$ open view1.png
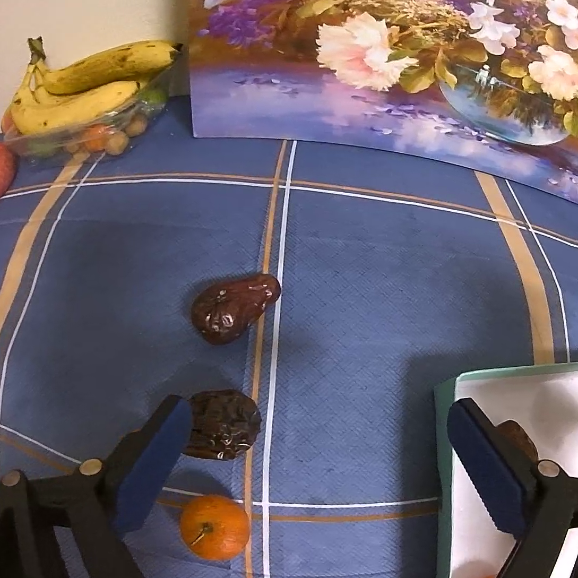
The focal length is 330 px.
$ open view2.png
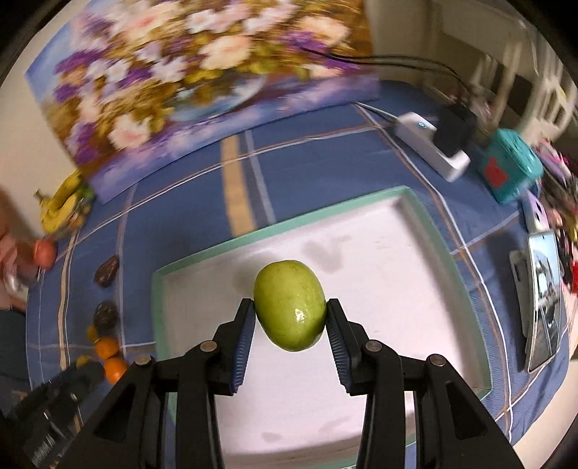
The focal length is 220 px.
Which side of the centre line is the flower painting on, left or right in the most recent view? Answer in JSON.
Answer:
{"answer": "left"}
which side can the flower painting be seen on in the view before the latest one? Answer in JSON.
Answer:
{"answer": "right"}
